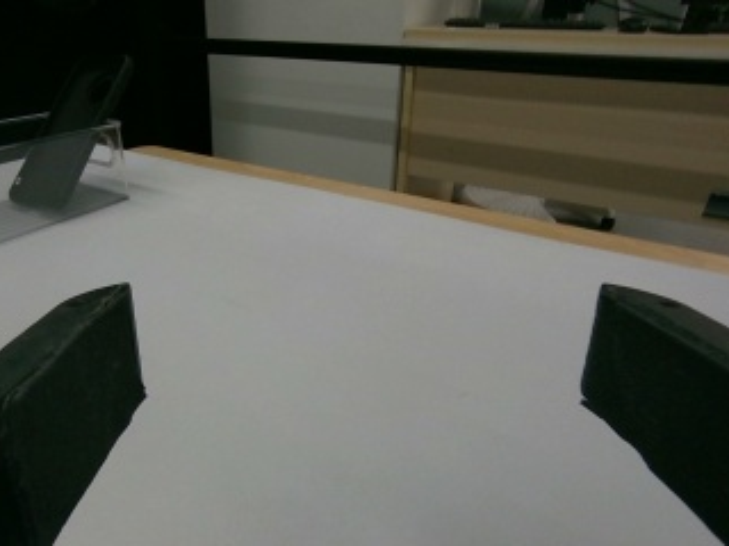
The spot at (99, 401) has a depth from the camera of 75 millimetres.
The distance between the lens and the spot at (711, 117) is 1216 millimetres.
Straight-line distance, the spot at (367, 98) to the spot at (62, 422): 1570 millimetres.
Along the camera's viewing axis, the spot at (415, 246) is 396 millimetres out.
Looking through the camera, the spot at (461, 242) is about 409 millimetres away.
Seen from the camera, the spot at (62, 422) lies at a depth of 66 millimetres.
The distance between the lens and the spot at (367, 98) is 1532 millimetres.
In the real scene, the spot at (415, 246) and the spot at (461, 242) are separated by 40 millimetres, point to point.
